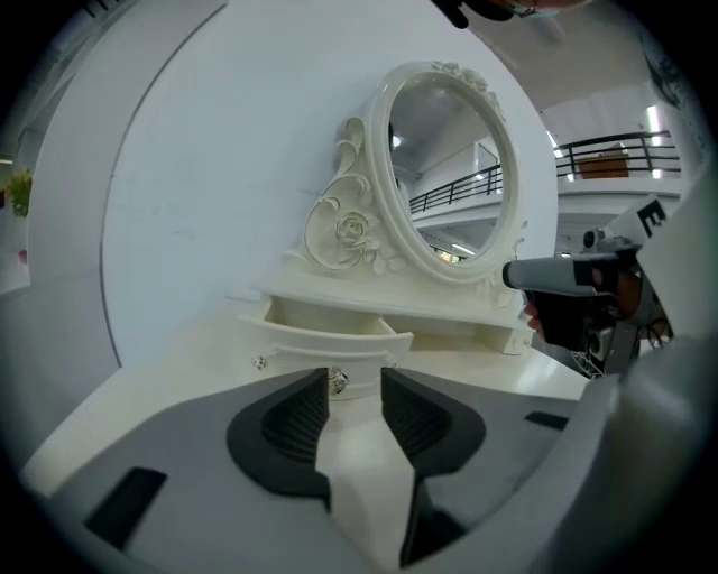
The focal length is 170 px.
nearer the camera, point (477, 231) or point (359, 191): Point (359, 191)
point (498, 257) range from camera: 40.9cm
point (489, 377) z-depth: 25.5cm
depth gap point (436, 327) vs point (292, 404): 32.9cm
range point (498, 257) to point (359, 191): 43.2cm
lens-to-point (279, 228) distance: 31.7cm
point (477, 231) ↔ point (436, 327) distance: 450.2cm
